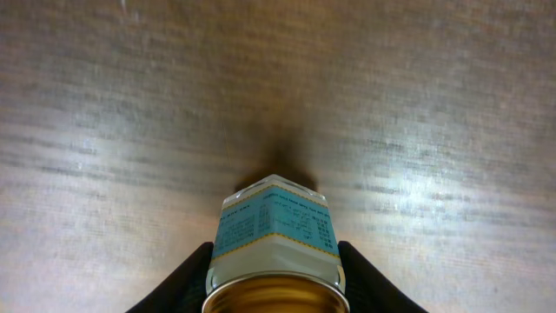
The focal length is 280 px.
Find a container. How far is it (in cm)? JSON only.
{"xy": [276, 270], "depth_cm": 6.8}
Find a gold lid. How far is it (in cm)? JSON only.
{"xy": [273, 292], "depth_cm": 6.9}
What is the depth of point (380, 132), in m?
0.098
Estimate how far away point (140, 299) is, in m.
0.157
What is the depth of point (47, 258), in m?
0.137
